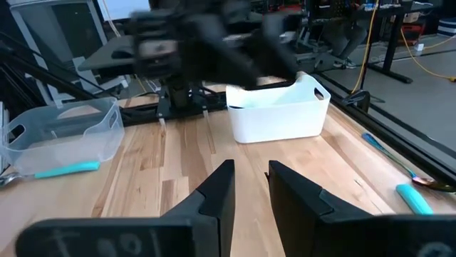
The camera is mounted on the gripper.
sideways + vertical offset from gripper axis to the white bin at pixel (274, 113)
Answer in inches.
To center the white bin at pixel (274, 113) on the tool axis, the gripper moves 2.6 in to the right and 2.7 in down.

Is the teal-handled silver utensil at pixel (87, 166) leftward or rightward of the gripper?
From what I can see, left.

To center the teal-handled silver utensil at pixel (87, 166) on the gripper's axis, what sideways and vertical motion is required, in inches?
The in-plane displacement from the gripper axis to the teal-handled silver utensil at pixel (87, 166) amounts to 11.0 in to the left and 6.3 in down.

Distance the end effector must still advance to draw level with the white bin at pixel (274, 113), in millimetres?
The white bin at pixel (274, 113) is 310 mm ahead.

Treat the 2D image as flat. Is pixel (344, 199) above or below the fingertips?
In the 2D image, pixel (344, 199) is below the fingertips.

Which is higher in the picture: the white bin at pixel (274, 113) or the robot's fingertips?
In the picture, the white bin at pixel (274, 113) appears higher than the robot's fingertips.

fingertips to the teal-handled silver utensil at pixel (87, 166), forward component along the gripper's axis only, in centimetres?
Estimated 27.5 cm.

